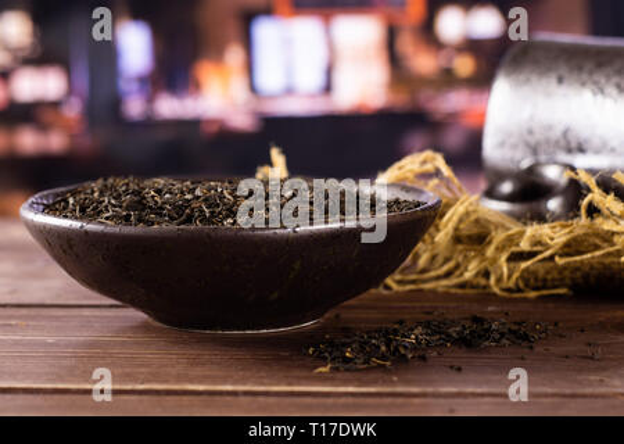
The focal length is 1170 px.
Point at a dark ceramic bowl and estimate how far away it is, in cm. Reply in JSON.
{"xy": [229, 264], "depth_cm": 36.3}
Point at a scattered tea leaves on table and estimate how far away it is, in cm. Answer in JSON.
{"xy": [420, 342], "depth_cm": 38.3}
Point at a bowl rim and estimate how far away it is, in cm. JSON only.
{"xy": [78, 224], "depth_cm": 37.2}
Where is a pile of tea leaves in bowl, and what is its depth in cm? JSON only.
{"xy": [179, 201], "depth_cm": 39.5}
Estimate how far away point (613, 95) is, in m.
0.48
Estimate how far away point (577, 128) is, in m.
0.49
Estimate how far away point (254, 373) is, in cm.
35.8
